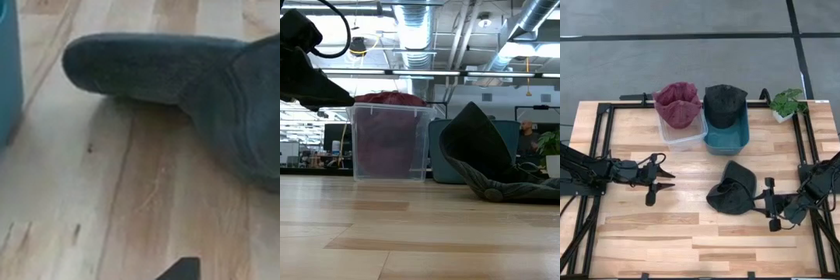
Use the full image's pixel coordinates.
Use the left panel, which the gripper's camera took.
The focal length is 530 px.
- farther item, the spot at pixel 128,65 vs the spot at pixel 28,109: spot at pixel 28,109
- the hat at pixel 251,97 depth (from camera) (cm): 26.1
- more distant of the spot at pixel 220,125 / the spot at pixel 258,33: spot at pixel 258,33
- viewer distance to the spot at pixel 54,73 (cm): 44.1
